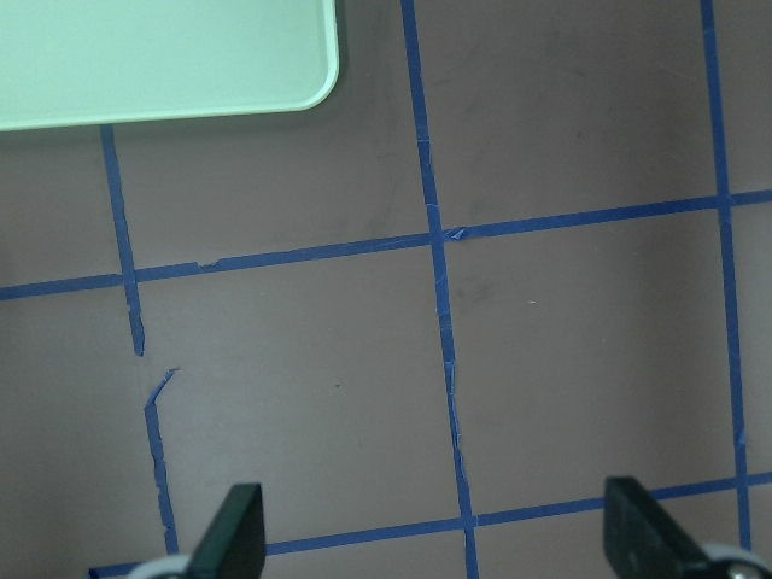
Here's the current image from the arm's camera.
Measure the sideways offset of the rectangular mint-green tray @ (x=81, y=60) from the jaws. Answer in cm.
24.7 cm left
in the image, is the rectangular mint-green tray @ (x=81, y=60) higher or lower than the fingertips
higher
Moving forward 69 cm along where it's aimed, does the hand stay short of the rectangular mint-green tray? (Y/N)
N
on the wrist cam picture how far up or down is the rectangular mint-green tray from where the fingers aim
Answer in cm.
20.4 cm up
